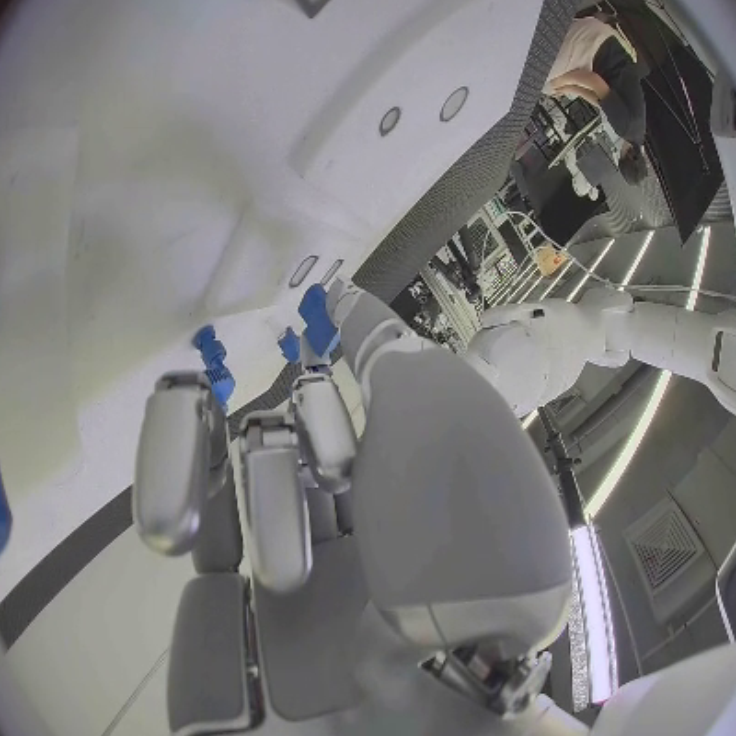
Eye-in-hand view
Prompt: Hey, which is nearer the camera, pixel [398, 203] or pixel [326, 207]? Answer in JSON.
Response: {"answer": "pixel [326, 207]"}

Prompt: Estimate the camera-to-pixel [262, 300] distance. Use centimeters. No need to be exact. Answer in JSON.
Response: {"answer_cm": 14}

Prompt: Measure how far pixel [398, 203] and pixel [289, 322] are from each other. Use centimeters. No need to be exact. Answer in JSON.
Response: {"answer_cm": 12}

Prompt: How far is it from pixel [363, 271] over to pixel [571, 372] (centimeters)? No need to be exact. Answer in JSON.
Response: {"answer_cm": 28}

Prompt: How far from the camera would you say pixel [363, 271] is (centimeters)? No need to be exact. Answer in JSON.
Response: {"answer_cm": 28}

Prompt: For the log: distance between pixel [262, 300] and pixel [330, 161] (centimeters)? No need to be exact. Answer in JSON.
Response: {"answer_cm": 8}

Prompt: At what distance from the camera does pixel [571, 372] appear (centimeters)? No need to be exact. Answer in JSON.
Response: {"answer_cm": 25}

